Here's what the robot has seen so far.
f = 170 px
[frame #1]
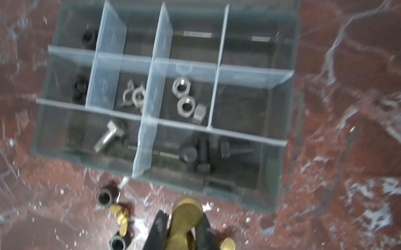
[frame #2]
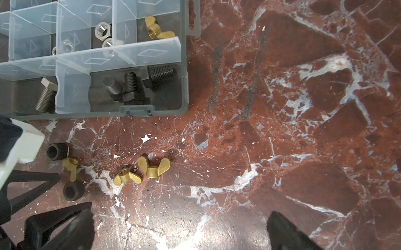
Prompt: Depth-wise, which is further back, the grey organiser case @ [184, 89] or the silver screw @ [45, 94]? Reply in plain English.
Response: The silver screw is deeper.

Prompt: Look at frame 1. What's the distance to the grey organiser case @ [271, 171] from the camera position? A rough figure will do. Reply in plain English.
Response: Somewhere near 20 cm.

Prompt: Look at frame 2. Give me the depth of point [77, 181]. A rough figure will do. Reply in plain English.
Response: It's roughly 23 cm from the lens.

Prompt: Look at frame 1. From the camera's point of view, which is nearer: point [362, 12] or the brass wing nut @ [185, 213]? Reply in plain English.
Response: The brass wing nut @ [185, 213], by the look of it.

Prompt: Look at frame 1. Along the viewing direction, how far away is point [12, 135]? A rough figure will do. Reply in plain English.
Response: Estimated at 26 cm.

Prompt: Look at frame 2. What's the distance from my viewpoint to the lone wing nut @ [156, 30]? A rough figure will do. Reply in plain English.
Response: Maybe 21 cm.

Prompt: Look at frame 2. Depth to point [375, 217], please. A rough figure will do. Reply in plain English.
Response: Maybe 21 cm.

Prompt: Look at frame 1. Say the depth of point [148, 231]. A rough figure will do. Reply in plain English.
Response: 24 cm, roughly.

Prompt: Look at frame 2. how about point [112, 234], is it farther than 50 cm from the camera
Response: no

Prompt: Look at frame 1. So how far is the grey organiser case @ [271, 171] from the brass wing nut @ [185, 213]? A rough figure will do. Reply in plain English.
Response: Looks like 14 cm.

